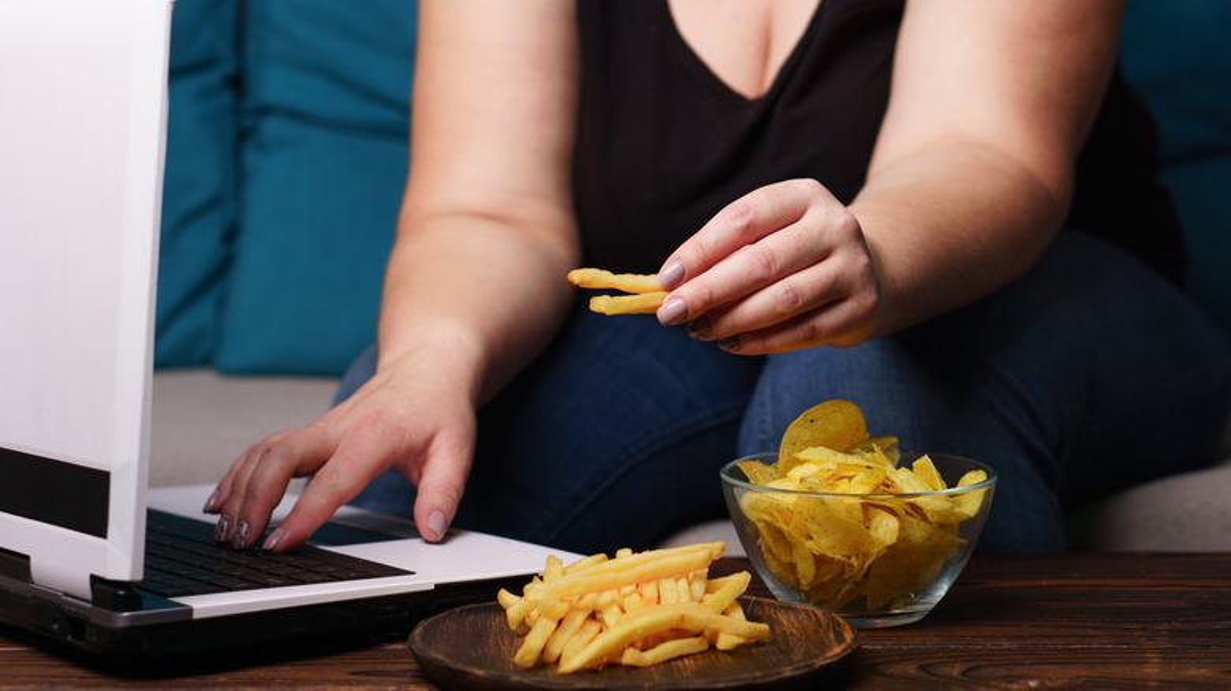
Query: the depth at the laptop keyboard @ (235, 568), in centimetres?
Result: About 93.8 centimetres from the camera.
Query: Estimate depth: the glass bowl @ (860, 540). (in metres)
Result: Depth: 0.876 metres.
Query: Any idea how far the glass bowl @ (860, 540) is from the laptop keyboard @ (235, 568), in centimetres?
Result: Straight line: 31.6 centimetres.
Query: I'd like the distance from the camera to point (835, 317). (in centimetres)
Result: 100.1 centimetres from the camera.
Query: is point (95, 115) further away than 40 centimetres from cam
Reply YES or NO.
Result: YES
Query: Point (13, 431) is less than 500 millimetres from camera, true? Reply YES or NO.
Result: NO
